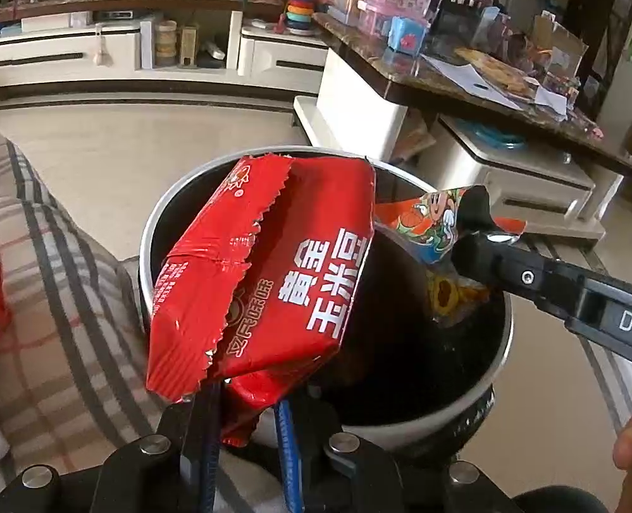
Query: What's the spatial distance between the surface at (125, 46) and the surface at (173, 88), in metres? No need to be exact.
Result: Best guess: 0.28 metres.
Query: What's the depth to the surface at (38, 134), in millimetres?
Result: 1126 millimetres or so.
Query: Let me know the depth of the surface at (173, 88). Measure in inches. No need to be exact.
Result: Roughly 56 inches from the viewpoint.
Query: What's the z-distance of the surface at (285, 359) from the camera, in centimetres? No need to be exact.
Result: 8 centimetres from the camera.
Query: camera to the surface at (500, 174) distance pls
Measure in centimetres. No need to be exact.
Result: 99 centimetres.
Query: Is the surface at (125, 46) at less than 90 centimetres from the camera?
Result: Nope
